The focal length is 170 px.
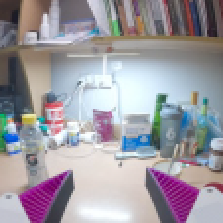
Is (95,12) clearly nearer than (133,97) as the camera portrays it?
Yes

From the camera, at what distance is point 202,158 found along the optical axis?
63.7 centimetres

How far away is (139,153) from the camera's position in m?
0.712

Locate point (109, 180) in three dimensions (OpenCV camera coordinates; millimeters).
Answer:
(-6, 231, 546)

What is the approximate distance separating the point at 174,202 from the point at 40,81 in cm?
88.1

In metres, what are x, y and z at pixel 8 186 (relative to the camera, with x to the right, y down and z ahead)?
(-0.334, 0.251, 0.451)

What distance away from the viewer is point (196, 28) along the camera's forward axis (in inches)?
19.45

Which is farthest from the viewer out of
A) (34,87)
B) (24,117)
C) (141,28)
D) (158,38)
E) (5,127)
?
(34,87)

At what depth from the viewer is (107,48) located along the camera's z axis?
636 mm

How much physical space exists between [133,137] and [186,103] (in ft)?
1.258

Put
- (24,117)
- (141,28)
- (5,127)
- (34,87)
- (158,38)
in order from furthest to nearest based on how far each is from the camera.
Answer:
(34,87)
(5,127)
(141,28)
(158,38)
(24,117)

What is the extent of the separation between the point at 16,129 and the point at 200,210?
2.830 ft

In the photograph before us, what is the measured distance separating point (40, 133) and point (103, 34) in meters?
0.420

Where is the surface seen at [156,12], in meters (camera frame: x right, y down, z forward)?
(0.167, -0.357, 0.539)

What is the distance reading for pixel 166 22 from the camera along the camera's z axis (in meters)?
0.537

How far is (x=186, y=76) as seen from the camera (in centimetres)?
88.2

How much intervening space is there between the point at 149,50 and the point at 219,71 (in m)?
0.436

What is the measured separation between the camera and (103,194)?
474mm

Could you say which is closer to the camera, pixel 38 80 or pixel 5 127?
pixel 5 127

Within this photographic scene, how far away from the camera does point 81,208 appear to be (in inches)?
16.09

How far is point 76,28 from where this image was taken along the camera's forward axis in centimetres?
84.3

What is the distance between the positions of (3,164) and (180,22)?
34.38 inches

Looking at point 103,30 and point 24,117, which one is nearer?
point 24,117
